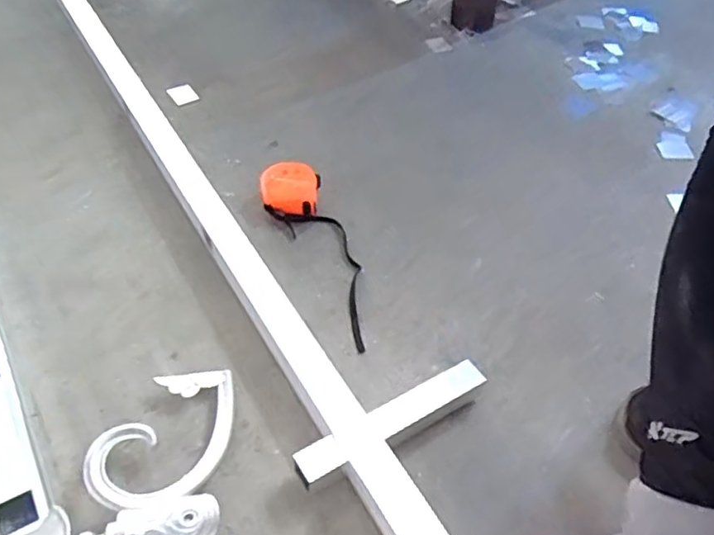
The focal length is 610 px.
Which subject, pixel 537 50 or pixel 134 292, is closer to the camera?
pixel 134 292

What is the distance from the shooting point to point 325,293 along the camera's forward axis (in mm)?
616

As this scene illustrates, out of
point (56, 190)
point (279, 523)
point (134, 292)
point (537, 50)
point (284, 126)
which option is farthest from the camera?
point (537, 50)

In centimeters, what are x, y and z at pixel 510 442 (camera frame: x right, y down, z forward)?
(13.0, 14.9, 51.6)

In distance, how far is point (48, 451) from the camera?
1.630 ft

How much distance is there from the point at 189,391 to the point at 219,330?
81 millimetres

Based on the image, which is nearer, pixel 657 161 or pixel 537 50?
pixel 657 161

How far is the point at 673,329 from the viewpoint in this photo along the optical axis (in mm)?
387

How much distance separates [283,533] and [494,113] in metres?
0.639

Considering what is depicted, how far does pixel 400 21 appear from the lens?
1.042 meters

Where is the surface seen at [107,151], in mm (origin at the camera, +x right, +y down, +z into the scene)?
(-304, -141, 742)

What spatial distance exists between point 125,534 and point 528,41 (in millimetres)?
907

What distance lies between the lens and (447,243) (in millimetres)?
675

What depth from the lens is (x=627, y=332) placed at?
0.590 metres

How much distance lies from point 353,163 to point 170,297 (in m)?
0.302

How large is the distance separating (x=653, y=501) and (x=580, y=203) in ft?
1.398

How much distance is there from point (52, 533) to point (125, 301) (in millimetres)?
239

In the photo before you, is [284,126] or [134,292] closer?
[134,292]

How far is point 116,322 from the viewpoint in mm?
579

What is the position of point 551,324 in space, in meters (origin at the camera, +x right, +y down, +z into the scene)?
(0.193, 0.056, 0.604)

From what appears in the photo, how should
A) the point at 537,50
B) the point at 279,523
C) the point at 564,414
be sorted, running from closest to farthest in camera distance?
1. the point at 279,523
2. the point at 564,414
3. the point at 537,50

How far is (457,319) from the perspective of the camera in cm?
60.0

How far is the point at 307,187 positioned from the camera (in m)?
0.679
